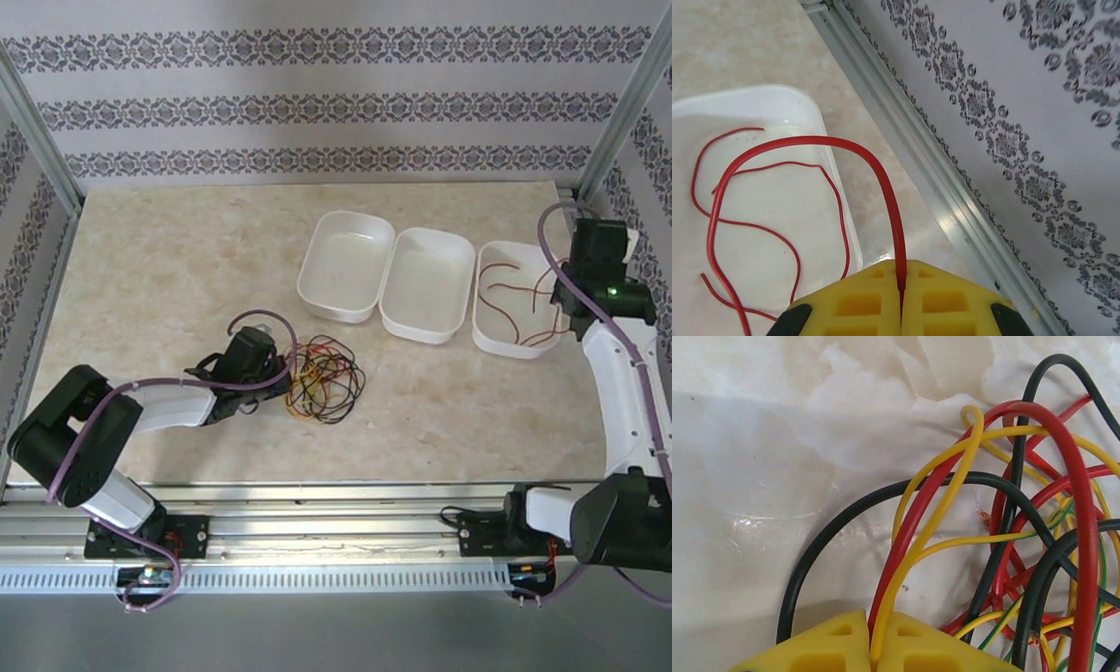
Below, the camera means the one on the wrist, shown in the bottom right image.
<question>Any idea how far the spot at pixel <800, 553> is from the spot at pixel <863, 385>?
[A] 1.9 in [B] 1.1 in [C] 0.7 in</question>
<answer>A</answer>
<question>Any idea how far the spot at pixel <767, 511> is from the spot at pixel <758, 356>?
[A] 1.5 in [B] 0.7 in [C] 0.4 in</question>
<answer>A</answer>
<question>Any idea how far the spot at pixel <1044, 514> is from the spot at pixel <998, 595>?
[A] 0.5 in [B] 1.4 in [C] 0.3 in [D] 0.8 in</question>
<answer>B</answer>
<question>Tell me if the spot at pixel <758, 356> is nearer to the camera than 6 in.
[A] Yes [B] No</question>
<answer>A</answer>
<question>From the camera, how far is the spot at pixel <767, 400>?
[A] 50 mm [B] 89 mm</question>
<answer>B</answer>
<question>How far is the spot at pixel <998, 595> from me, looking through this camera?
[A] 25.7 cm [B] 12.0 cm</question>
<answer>B</answer>
